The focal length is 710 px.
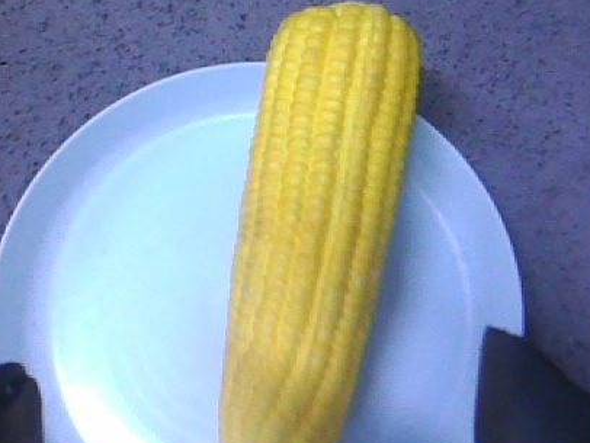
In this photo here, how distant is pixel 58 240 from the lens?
0.27 metres

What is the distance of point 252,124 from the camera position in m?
0.28

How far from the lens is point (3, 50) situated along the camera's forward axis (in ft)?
0.98

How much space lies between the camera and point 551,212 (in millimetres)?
273

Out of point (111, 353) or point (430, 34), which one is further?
point (430, 34)

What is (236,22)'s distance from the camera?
298 mm

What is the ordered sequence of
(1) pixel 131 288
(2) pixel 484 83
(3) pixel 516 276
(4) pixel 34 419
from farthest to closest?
(2) pixel 484 83 → (1) pixel 131 288 → (3) pixel 516 276 → (4) pixel 34 419

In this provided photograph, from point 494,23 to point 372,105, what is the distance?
10.3 cm

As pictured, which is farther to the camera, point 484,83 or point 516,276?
point 484,83

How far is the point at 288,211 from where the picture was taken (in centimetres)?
22.0

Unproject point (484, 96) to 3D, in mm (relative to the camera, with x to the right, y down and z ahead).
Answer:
(74, -49, 286)

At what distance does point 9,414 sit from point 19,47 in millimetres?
236

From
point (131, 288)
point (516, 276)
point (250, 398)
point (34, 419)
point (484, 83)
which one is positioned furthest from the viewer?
point (484, 83)

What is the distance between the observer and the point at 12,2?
0.30m

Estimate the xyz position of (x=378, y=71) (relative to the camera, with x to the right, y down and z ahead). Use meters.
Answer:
(0.025, -0.046, 0.220)

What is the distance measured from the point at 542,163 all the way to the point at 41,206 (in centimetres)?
18.9

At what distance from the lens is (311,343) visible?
218 millimetres

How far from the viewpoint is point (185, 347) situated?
0.854ft

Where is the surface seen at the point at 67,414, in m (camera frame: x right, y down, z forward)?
(-0.081, 0.069, 0.253)

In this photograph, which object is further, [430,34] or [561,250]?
[430,34]

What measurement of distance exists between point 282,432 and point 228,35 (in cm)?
16.3

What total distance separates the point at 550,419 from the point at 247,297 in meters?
0.14
